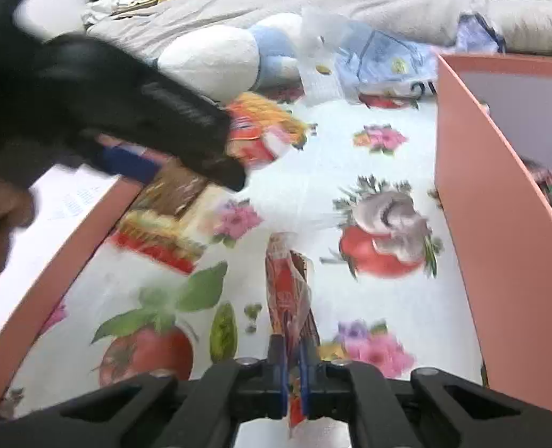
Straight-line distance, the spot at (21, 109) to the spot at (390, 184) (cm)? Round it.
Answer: Just about 29 centimeters.
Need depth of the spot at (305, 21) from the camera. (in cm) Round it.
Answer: I'd estimate 48 centimeters.
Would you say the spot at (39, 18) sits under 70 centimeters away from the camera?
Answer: No.
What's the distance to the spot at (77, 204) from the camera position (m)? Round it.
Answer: The camera is 0.41 meters from the spot at (77, 204).
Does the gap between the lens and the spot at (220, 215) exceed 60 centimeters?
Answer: No.
